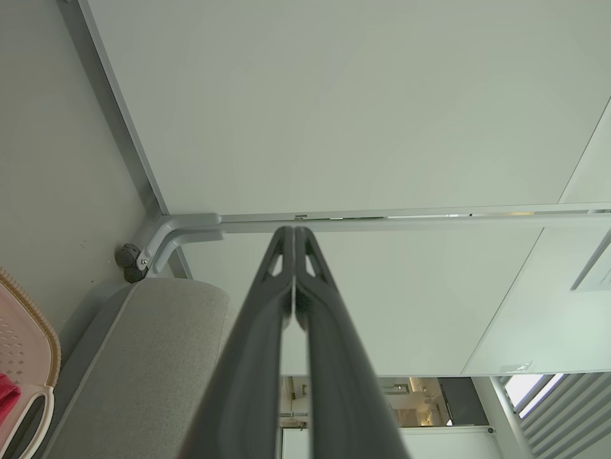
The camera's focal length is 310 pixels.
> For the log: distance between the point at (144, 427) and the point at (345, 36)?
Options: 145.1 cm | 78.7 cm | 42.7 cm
78.7 cm
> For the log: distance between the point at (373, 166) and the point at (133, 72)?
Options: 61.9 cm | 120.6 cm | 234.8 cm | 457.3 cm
61.9 cm
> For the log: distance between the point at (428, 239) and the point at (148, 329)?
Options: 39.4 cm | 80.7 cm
80.7 cm
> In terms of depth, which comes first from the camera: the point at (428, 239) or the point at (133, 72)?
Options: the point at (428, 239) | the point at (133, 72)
the point at (133, 72)
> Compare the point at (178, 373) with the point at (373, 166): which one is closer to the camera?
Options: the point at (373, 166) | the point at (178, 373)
the point at (178, 373)
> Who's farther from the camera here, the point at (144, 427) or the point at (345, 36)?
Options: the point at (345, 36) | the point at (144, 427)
the point at (345, 36)
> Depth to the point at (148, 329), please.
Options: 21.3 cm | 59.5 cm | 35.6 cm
59.5 cm
